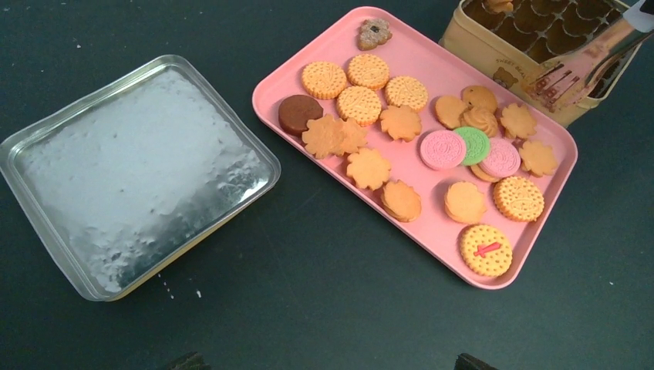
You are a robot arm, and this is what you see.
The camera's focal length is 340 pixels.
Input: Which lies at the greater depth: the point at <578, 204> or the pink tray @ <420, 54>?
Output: pink tray @ <420, 54>
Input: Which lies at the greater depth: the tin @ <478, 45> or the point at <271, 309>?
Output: tin @ <478, 45>
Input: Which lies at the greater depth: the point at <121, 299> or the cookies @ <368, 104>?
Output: cookies @ <368, 104>
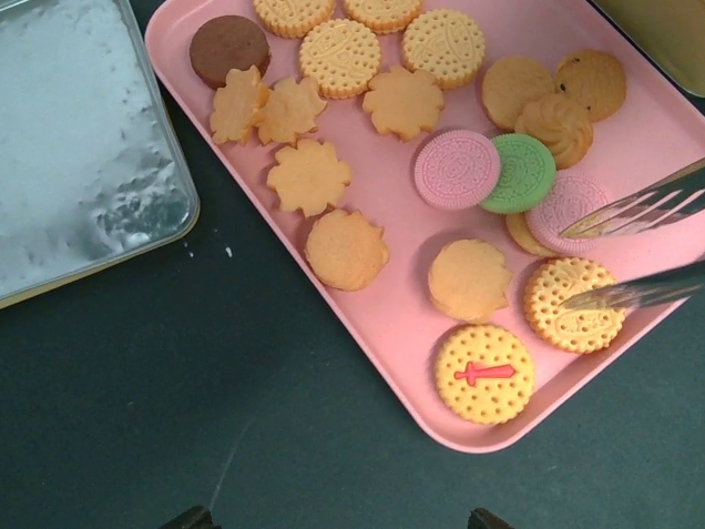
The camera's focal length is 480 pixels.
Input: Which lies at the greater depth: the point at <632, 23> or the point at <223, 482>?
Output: point at <632, 23>
